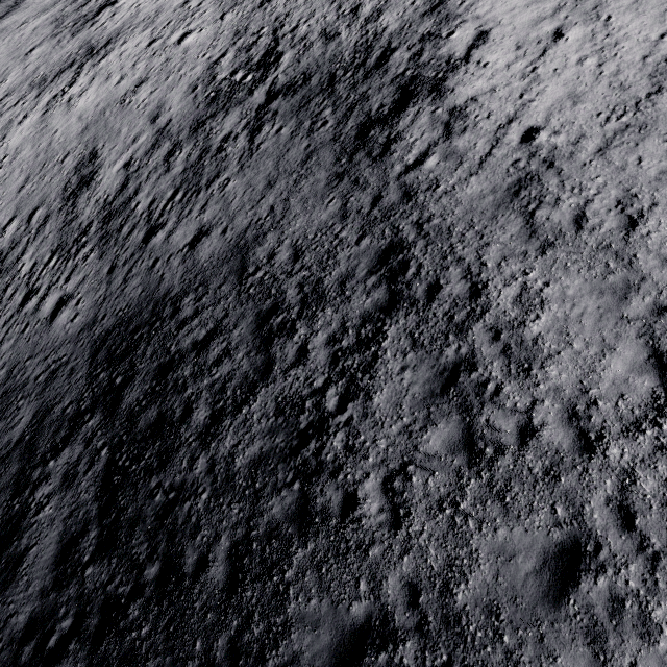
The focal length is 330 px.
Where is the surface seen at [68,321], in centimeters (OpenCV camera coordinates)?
(-1182, -53, 1487)

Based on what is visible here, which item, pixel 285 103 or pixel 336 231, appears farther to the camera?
pixel 285 103

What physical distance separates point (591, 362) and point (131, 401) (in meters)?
13.4

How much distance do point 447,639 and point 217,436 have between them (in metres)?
7.01

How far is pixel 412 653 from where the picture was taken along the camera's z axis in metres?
6.12

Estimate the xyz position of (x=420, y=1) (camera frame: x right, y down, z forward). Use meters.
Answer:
(4.21, -16.05, 16.12)

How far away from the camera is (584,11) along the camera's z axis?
41.5 feet

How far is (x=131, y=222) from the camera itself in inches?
624

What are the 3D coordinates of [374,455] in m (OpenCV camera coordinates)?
(0.97, 2.88, 7.85)

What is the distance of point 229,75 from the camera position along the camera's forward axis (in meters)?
18.2

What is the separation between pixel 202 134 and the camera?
16.6 m

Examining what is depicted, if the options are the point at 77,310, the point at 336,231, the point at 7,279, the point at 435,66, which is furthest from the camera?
the point at 7,279

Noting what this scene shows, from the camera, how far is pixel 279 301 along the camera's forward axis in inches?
425

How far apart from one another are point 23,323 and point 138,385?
377 inches

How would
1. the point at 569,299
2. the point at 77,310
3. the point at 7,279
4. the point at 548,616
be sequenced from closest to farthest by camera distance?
the point at 548,616, the point at 569,299, the point at 77,310, the point at 7,279

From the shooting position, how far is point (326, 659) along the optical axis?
21.4 feet

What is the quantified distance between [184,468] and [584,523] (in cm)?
955

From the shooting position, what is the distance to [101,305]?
14.4 metres

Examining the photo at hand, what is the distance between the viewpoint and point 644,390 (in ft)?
22.1

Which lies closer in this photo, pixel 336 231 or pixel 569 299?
pixel 569 299

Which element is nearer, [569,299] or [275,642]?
[275,642]

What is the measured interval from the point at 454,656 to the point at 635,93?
15.5 metres

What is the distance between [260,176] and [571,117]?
11040 mm
